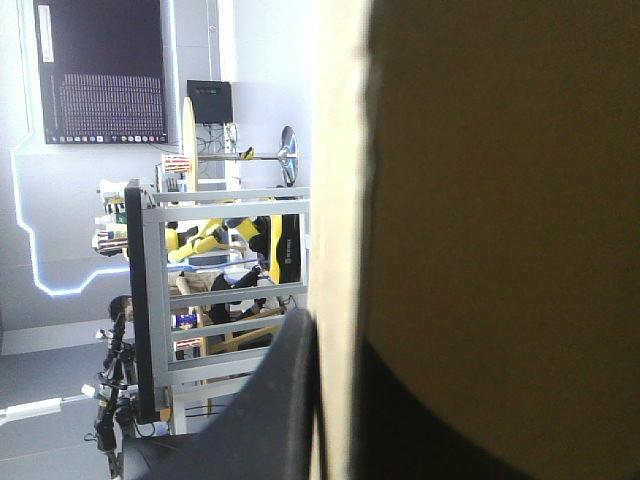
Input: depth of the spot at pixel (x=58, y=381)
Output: 4.793 metres
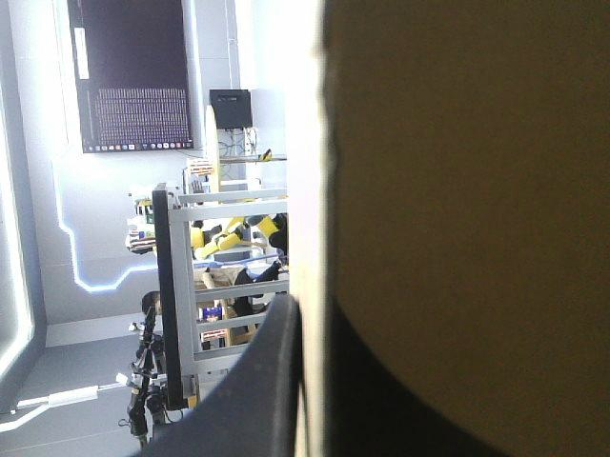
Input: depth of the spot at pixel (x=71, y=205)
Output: 5.569 metres
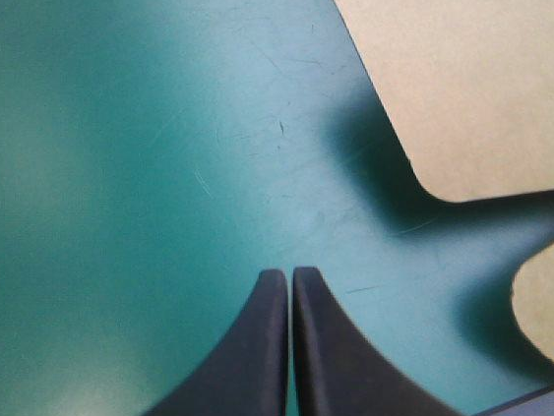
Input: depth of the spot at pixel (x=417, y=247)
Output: 0.246 metres
